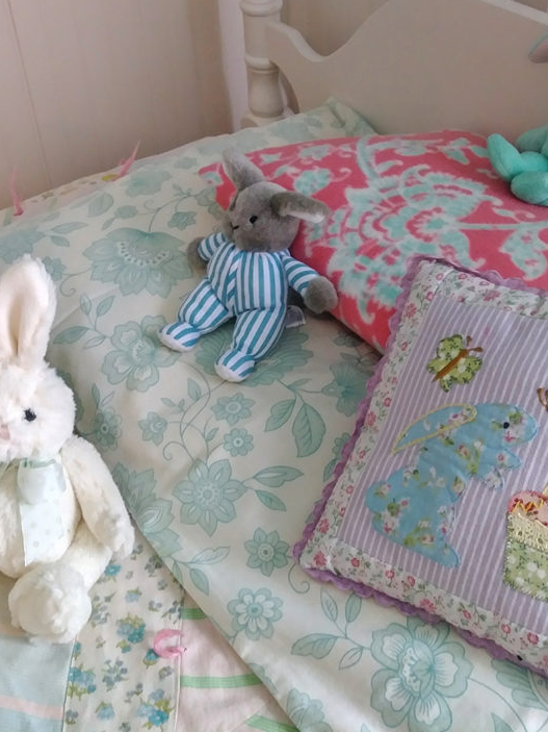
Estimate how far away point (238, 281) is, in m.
1.106
